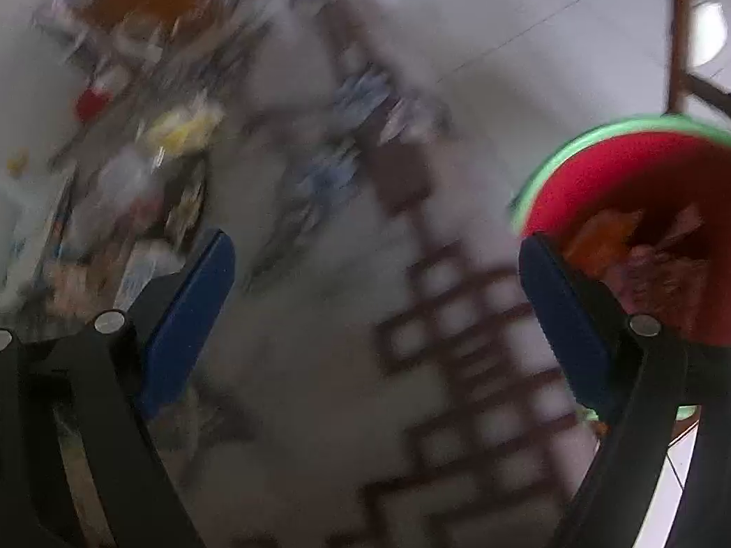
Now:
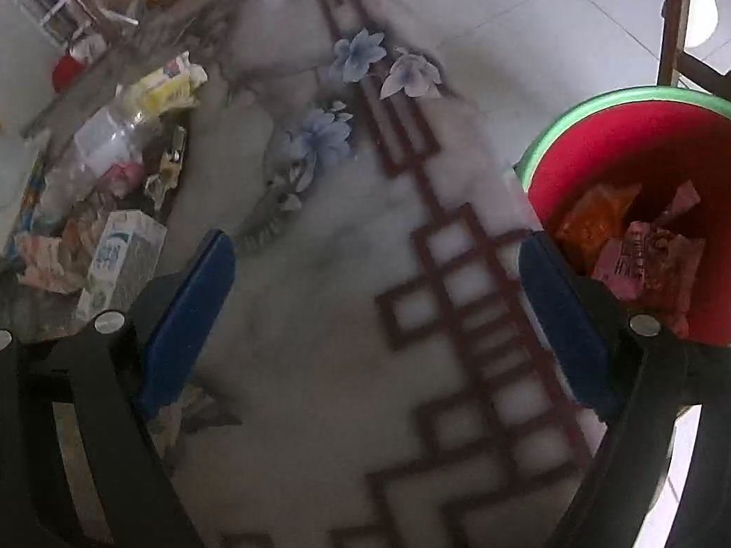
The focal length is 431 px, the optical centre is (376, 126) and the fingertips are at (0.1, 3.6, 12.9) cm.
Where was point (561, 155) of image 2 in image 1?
[562, 185]
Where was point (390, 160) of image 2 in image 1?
[390, 201]
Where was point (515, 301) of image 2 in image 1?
[499, 334]
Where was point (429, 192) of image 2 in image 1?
[425, 230]
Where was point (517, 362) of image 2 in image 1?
[498, 389]
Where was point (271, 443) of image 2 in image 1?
[277, 458]
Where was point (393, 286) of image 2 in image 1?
[390, 317]
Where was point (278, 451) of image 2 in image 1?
[284, 465]
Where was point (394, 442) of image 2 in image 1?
[386, 459]
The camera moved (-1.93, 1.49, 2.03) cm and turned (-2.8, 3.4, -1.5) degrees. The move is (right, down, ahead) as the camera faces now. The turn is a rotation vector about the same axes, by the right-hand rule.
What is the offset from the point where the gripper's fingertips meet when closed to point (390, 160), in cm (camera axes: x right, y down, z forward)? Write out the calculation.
Match in image 1: (390, 201)
Lens distortion: small
Without the rotation = (390, 201) rotated by (2.8, -3.4, 1.5) degrees = (363, 179)
Shift in x = 363 − 390 = -27 px
Pixels from centre = 363 − 376 = -13 px
Depth = (focal length × move right − pixels from centre × move ahead) ÷ shift = (431 × (-1.93) − (-13) × 2.03) ÷ (-27) = (-831.83 − (-26.39)) ÷ (-27) = -805.44 ÷ (-27) = 29.8 cm
Right of the camera = (x − centre x) × depth ÷ focal length = (390 − 376) × 29.8 ÷ 431 = 1.0 cm
Down from the camera = (y − centre y) × depth ÷ focal length = (160 − 126) × 29.8 ÷ 431 = 2.4 cm
Offset = (right, down, depth) − fingertips = (1.0, 2.4, 29.8) − (0.1, 3.6, 12.9) = (0.9, -1.2, 16.9) cm
Between the fingers? no
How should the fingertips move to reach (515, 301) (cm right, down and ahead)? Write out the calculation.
Match in image 1: (499, 334)
Lens distortion: large, but it has little effect on this depth
Without the rotation = (499, 334) rotated by (2.8, -3.4, 1.5) degrees = (464, 309)
Shift in x = 464 − 515 = -51 px
Pixels from centre = 464 − 376 = 88 px
Depth = (focal length × move right − pixels from centre × move ahead) ÷ shift = (431 × (-1.93) − 88 × 2.03) ÷ (-51) = (-831.83 − 178.64) ÷ (-51) = -1010.47 ÷ (-51) = 19.8 cm
Right of the camera ≈ 7.1 cm
Down from the camera ≈ 8.9 cm
Offset = (right, down, depth) − fingertips = (7.1, 8.9, 19.8) − (0.1, 3.6, 12.9) = (7.0, 5.3, 6.9) cm
Between the fingers? no
